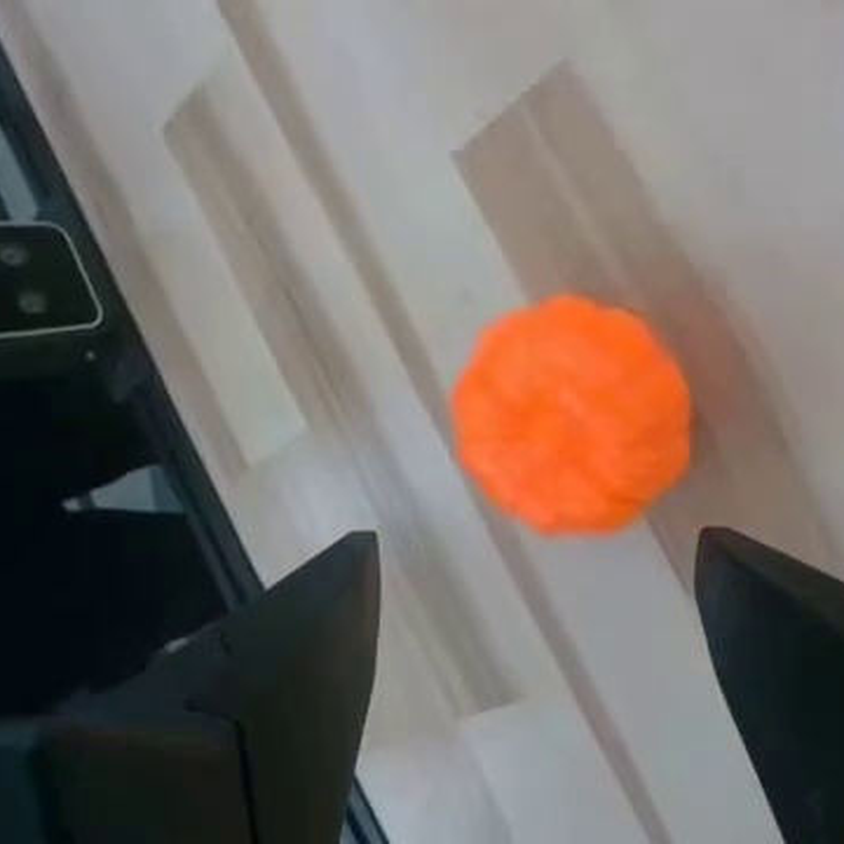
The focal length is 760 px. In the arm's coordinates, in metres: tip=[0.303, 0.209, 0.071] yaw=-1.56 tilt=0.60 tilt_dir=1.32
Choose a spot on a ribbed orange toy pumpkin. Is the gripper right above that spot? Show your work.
Ribbed orange toy pumpkin: at (570, 390)
Spot straight below the gripper: (666, 474)
Error right in the image ≈ -0.019 m
Error up in the image ≈ 0.016 m
Image right, in the arm's axes = (cos(yaw), sin(yaw)) = (cos(-1.56), sin(-1.56)) = (0.011, -1.000)
Image up, in the arm's axes = (-sin(yaw), cos(yaw)) = (1.000, 0.011)
Move = error right × image right + error up × image up = -0.019 × (0.011, -1.000) + 0.016 × (1.000, 0.011) = (0.016, 0.019) m
Target = tip + move = (0.303, 0.209) + (0.016, 0.019) = (0.319, 0.228) m
Distance to move = √(0.016² + 0.019²) = 0.025 m
Lined up (within 0.02 m)? 0.025 ≥ 0.02, so no
